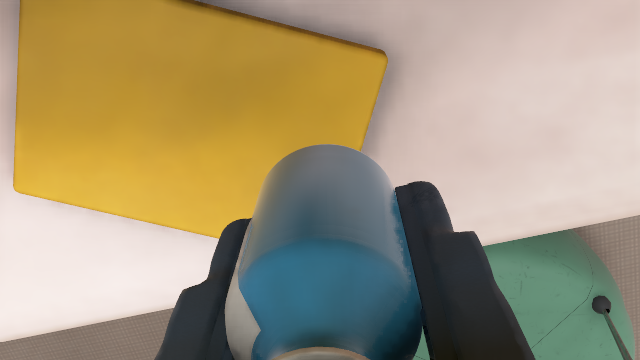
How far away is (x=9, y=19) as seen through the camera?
0.209 metres

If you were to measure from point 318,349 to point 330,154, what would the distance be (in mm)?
61

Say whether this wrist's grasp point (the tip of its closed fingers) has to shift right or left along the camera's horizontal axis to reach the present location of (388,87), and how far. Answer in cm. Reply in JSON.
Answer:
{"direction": "right", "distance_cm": 2.2}

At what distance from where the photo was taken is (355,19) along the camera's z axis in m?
0.207

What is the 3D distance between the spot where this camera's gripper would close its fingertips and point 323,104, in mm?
70

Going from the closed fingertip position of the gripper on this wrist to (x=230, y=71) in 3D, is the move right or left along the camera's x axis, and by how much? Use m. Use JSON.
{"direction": "left", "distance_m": 0.036}

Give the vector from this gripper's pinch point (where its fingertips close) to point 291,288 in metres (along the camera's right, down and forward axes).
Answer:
(-0.009, 0.003, -0.060)

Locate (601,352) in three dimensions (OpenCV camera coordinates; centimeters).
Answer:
(45.7, 28.0, 91.9)

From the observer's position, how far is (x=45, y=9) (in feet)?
0.641

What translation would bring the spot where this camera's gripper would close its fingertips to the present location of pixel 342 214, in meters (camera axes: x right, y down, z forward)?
(0.000, -0.008, -0.047)

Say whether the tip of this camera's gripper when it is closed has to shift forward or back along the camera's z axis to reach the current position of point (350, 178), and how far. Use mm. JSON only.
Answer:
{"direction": "back", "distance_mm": 31}

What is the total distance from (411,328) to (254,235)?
1.36 inches

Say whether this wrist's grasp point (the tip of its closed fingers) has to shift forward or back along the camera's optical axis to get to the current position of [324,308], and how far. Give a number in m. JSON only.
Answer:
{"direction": "back", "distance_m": 0.063}

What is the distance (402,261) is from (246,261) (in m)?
0.028

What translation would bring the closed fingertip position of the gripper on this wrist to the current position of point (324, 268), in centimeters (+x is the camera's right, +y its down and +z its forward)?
(-0.3, 0.0, -5.9)

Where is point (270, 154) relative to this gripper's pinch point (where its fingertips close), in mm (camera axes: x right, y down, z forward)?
(-23, -24, 64)

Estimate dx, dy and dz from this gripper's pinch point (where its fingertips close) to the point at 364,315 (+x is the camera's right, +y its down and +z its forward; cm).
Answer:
(0.3, 0.7, -6.2)

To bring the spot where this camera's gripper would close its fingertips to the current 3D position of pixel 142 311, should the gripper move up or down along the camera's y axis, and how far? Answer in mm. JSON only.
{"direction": "down", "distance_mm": 50}

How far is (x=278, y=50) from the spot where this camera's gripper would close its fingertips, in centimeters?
7.9

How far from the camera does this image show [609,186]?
0.232 metres
